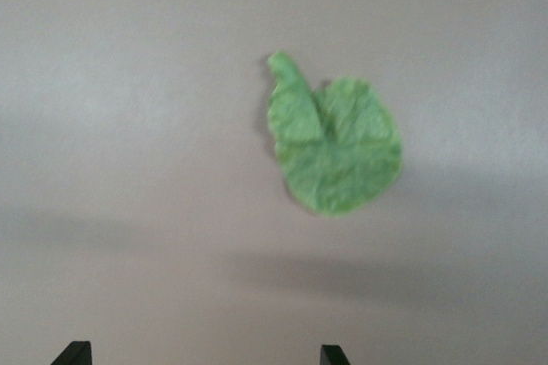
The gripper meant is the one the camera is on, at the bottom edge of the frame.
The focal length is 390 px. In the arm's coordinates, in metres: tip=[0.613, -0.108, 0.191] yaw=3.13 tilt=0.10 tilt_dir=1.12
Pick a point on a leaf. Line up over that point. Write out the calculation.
Leaf: pixel (338, 159)
Going straight down, the gripper lands at: (228, 246)
Gap right in the picture ≈ 0.097 m
Gap up in the picture ≈ 0.078 m
Picture right, in the arm's axes = (cos(yaw), sin(yaw)) = (cos(3.13), sin(3.13)) = (-1.000, 0.012)
Picture up, in the arm's axes = (-sin(yaw), cos(yaw)) = (-0.012, -1.000)
Move = gap right · picture right + gap up · picture up = 0.097 · (-1.000, 0.012) + 0.078 · (-0.012, -1.000) = (-0.098, -0.077) m
New position = tip + move = (0.613, -0.108) + (-0.098, -0.077) = (0.515, -0.185) m
Distance to move = √((-0.098)² + (-0.077)²) = 0.125 m
Lined up to begin with (within 0.02 m)? 0.125 ≥ 0.02, so no
